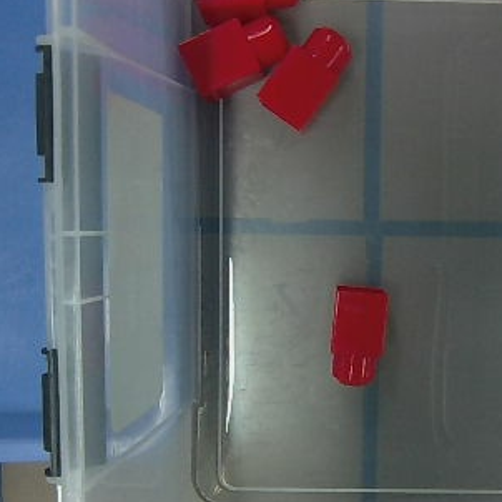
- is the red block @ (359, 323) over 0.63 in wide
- yes
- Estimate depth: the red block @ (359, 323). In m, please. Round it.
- about 0.44 m
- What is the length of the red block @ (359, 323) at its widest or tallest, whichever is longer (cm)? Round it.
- about 6 cm
